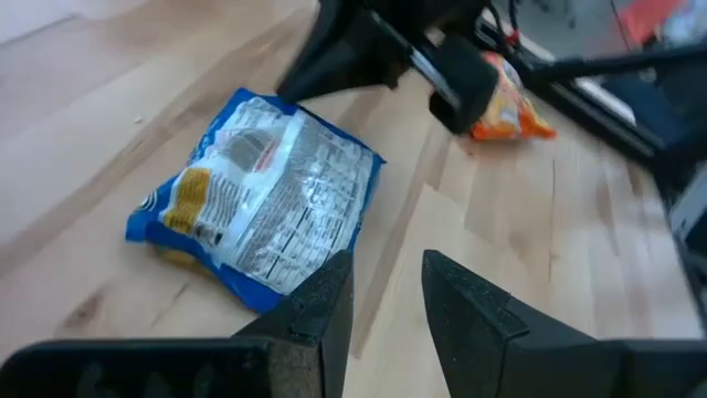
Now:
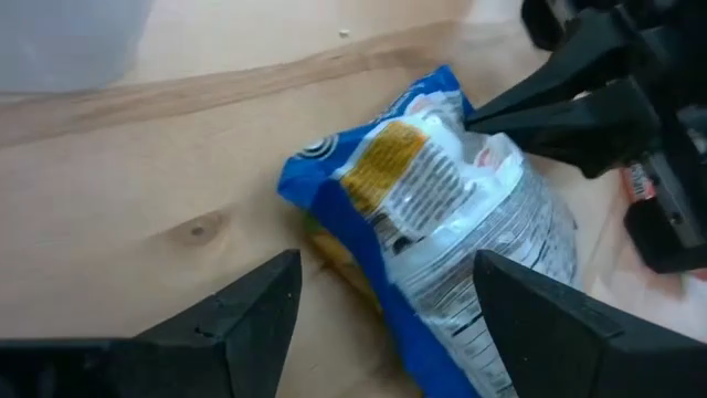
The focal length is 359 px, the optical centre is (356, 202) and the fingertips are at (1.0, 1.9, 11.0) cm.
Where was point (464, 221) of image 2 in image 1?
[247, 212]
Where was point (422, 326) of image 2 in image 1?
[249, 279]
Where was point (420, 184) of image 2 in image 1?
[218, 200]
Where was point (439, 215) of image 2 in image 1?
[234, 213]
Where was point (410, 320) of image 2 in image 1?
[242, 279]
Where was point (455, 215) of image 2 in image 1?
[242, 209]
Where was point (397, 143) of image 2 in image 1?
[193, 182]
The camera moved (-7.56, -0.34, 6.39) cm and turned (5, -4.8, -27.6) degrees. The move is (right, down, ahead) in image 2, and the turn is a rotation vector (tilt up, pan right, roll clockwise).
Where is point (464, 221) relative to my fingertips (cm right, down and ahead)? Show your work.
In image 1: (247, 212)
Lens distortion: small
Without the rotation = (247, 212) rotated by (-5, 4.8, 27.6) degrees = (278, 198)
Shift in x = 278 - 464 = -186 px
Pixels from centre = 278 - 356 = -78 px
Depth = (focal length × move right - pixels from centre × move ahead) / shift = (359 × (-7.56) - (-78) × 6.39) / (-186) = (-2714.04 - (-498.42)) / (-186) = -2215.62 / (-186) = 11.9 cm
Right of the camera = (x - centre x) × depth / focal length = (464 - 356) × 11.9 / 359 = 3.6 cm
Down from the camera = (y - centre y) × depth / focal length = (221 - 202) × 11.9 / 359 = 0.6 cm
From the fingertips = (right, down, depth) - fingertips = (3.6, 0.6, 11.9) - (1.0, 1.9, 11.0) = (2.6, -1.3, 0.9) cm
Between the fingers? maybe
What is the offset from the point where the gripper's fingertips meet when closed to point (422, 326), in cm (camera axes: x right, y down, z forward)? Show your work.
In image 1: (249, 279)
Lens distortion: small
Without the rotation = (249, 279) rotated by (-5, 4.8, 27.6) degrees = (248, 258)
Shift in x = 248 - 422 = -174 px
Pixels from centre = 248 - 356 = -108 px
Depth = (focal length × move right - pixels from centre × move ahead) / shift = (359 × (-7.56) - (-108) × 6.39) / (-174) = (-2714.04 - (-690.12)) / (-174) = -2023.92 / (-174) = 11.6 cm
Right of the camera = (x - centre x) × depth / focal length = (422 - 356) × 11.6 / 359 = 2.1 cm
Down from the camera = (y - centre y) × depth / focal length = (326 - 202) × 11.6 / 359 = 4.0 cm
From the fingertips = (right, down, depth) - fingertips = (2.1, 4.0, 11.6) - (1.0, 1.9, 11.0) = (1.1, 2.1, 0.6) cm
Between the fingers? no
